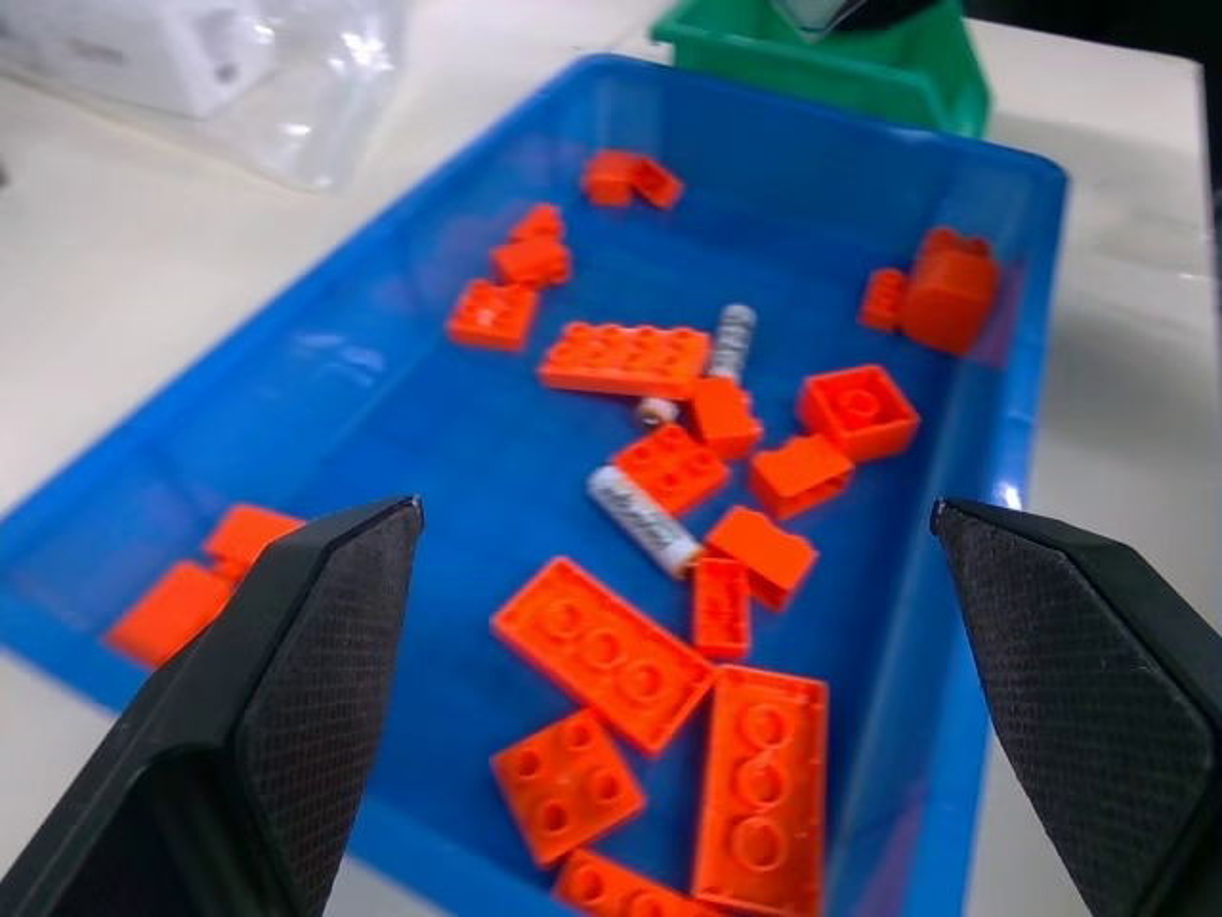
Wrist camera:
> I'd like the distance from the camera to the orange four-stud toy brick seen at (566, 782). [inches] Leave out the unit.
7.6
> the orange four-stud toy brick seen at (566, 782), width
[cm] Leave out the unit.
3.0
